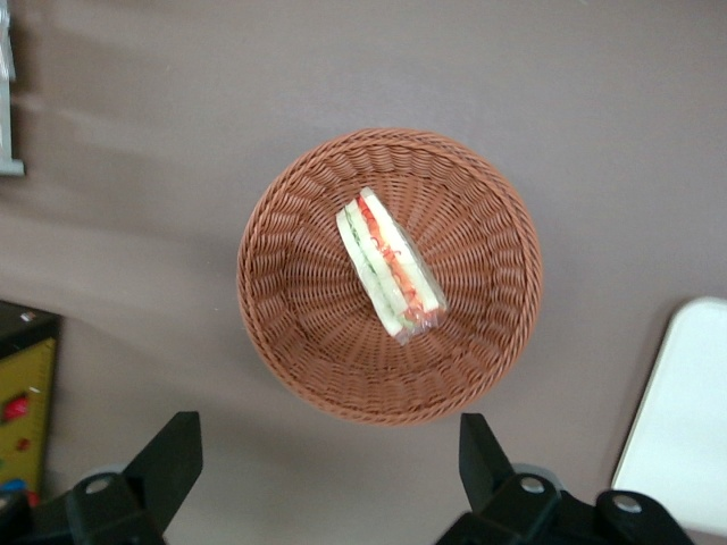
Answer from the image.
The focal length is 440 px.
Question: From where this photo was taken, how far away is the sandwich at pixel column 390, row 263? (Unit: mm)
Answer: around 373 millimeters

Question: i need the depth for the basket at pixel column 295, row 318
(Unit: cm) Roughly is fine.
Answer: around 48 centimeters

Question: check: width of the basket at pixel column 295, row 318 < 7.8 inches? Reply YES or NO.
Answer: NO

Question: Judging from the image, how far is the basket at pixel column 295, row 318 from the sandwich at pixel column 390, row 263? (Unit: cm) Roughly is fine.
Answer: around 15 centimeters

